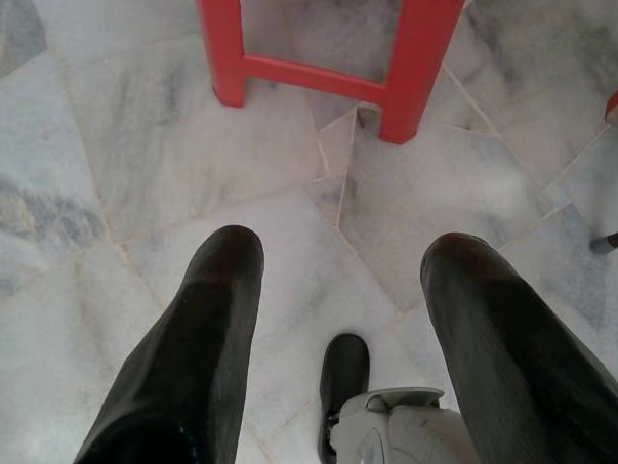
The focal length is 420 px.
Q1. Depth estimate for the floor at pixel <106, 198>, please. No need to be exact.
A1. About 0.67 meters

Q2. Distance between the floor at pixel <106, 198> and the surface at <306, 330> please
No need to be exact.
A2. About 0.38 meters

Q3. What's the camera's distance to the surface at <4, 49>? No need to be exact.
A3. About 0.71 meters

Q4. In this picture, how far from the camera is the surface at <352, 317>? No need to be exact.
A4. About 0.64 meters

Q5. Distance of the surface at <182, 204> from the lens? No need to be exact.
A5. About 0.67 meters

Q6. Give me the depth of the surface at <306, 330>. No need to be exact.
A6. About 0.63 meters

